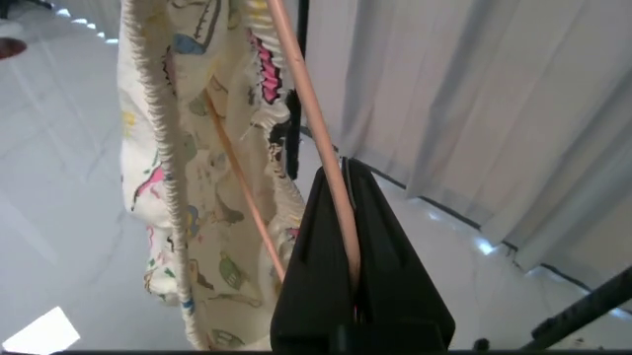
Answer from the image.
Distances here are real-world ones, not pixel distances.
As the crow flies, the spot at (38, 321) to the spot at (369, 40) is 1.552m.
As the crow flies, the spot at (41, 272) to the spot at (126, 288) is 0.321m.
As the crow flies, the spot at (542, 199) to the spot at (40, 220) is 1.985m.
The z-distance from the camera to the spot at (369, 40) is 1.305m.
The spot at (343, 115) has a depth from the camera of 1.554m.
Along the camera's viewing axis, the spot at (41, 272) is 1.149m out.
Ranking the spot at (40, 220) and the spot at (38, 321) by depth, the farther comes out as the spot at (40, 220).
